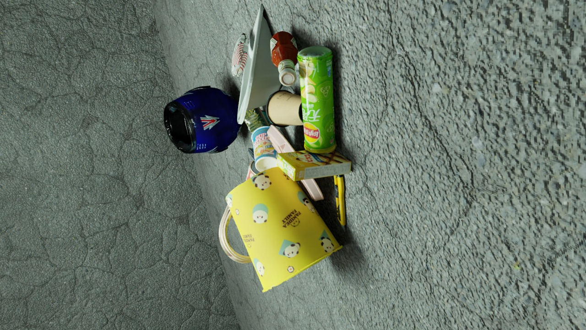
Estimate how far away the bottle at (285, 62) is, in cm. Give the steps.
Edge pixels: (281, 30), (287, 86)
Physical size across the line of sight ≈ 11.9 cm
Apparent size = √((287 - 281)² + (86 - 30)²) = 56 px
Focal length ≈ 420 px
Depth = focal length × physical size / apparent size = 420 × 11.9 / 56 = 89.2 cm
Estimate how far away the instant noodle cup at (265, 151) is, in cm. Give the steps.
Edge pixels: (261, 126), (266, 169)
Physical size across the line of sight ≈ 12.3 cm
Apparent size = √((266 - 261)² + (169 - 126)²) = 43 px
Depth = focal length × physical size / apparent size = 420 × 12.3 / 43 = 120.1 cm
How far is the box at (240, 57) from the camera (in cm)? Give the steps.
Edge pixels: (244, 33), (234, 76)
Physical size across the line of sight ≈ 12.3 cm
Apparent size = √((244 - 234)² + (76 - 33)²) = 44 px
Depth = focal length × physical size / apparent size = 420 × 12.3 / 44 = 117.4 cm
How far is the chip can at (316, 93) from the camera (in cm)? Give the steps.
Edge pixels: (314, 46), (318, 153)
Physical size across the line of sight ≈ 22.4 cm
Apparent size = √((318 - 314)² + (153 - 46)²) = 107 px
Depth = focal length × physical size / apparent size = 420 × 22.4 / 107 = 87.9 cm
